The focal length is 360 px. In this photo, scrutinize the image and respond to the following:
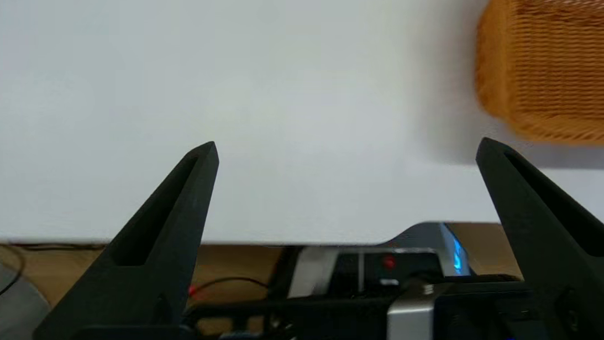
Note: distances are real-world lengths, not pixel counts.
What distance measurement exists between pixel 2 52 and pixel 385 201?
0.39 metres

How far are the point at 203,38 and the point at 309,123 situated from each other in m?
0.14

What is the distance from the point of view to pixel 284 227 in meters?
0.36

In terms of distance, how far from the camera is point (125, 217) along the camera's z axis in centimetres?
34.7

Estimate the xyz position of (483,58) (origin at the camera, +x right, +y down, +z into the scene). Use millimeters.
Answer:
(201, -124, 381)

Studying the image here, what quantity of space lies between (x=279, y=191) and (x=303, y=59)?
13.9 centimetres

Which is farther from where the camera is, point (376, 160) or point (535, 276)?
point (376, 160)

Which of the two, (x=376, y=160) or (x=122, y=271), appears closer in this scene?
(x=122, y=271)

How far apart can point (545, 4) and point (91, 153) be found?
505mm

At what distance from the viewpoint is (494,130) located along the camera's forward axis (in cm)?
39.4

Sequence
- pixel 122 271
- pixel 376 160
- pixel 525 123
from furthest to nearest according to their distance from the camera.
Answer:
1. pixel 376 160
2. pixel 525 123
3. pixel 122 271

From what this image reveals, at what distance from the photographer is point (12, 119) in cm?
33.8

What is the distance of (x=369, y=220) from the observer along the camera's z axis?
1.228 feet

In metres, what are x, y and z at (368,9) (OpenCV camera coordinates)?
(0.073, -0.176, 0.385)

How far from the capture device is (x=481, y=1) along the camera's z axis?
1.318 ft

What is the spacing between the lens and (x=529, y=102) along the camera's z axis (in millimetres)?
393

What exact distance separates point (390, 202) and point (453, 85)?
0.502 ft

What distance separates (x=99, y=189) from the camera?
1.129 feet

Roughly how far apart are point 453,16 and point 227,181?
0.31 meters

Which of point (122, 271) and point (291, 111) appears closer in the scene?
point (122, 271)

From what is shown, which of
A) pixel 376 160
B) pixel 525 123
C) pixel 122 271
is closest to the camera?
pixel 122 271

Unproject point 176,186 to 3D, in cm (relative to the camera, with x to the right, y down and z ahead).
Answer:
(-3.5, 0.4, 10.1)

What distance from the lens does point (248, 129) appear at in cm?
36.3
